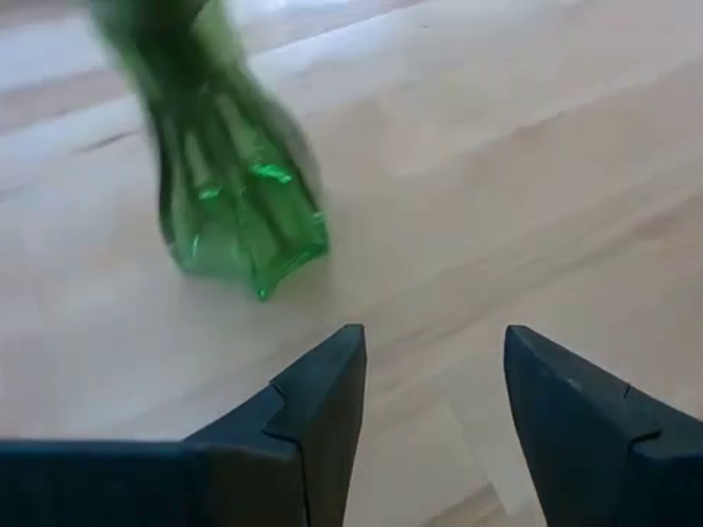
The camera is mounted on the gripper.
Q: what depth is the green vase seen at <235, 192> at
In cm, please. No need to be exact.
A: 16 cm from the camera.
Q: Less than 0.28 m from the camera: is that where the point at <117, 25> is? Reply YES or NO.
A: YES
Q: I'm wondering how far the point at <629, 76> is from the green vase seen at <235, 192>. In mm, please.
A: It's about 204 mm.
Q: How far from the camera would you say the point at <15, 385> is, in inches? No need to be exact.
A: 7 in.
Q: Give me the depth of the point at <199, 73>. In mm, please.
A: 142 mm.
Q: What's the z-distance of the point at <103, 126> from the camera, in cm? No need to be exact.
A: Approximately 21 cm.
